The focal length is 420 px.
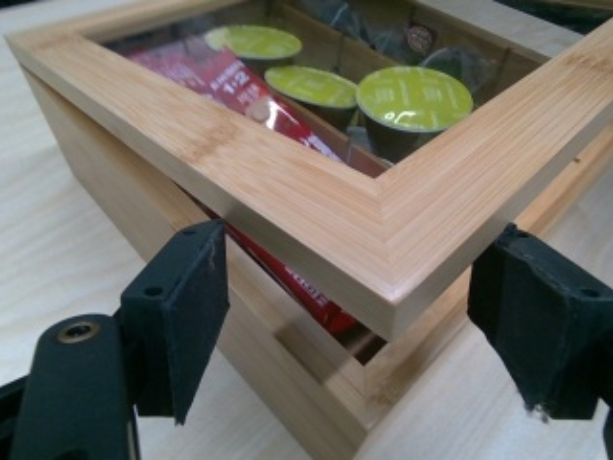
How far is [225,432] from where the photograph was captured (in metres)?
0.17

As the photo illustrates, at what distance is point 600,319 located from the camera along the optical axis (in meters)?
0.07

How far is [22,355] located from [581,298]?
21.3cm

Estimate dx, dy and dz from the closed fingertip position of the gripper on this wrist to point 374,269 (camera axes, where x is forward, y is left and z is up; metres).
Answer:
(-0.040, 0.000, 0.001)

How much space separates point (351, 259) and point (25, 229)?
0.23 m

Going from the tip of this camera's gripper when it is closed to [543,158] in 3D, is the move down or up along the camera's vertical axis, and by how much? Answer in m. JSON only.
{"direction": "up", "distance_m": 0.023}

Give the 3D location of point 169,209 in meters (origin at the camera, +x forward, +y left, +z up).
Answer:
(0.139, 0.046, 0.007)

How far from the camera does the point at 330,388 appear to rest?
0.351ft

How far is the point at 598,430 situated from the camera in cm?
17.5

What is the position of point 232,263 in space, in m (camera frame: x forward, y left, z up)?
(0.125, 0.022, -0.010)

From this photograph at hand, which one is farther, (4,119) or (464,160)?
(4,119)

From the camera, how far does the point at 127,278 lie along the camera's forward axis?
0.21 metres

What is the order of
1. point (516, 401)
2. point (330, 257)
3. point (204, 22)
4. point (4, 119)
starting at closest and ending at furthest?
point (330, 257) → point (516, 401) → point (204, 22) → point (4, 119)

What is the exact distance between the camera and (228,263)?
0.412ft

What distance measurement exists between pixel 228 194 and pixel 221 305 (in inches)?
0.96

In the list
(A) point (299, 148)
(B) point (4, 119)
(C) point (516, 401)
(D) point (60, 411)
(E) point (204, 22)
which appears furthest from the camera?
(B) point (4, 119)

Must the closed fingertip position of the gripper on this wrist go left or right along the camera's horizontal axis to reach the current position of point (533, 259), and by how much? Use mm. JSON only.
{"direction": "right", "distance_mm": 30}

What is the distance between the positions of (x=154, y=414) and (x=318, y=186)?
0.174 ft

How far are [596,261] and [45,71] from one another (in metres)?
0.30

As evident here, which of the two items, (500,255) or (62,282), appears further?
(62,282)

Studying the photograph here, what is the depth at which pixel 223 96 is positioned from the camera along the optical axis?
194mm

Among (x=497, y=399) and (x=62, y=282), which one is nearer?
(x=497, y=399)

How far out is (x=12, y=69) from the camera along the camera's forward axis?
33.8 cm

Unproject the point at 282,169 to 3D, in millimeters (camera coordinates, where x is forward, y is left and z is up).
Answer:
(94, 5, 14)

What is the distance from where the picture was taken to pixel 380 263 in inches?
2.91

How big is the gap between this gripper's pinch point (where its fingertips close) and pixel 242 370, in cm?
9.0

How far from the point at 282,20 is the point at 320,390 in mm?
234
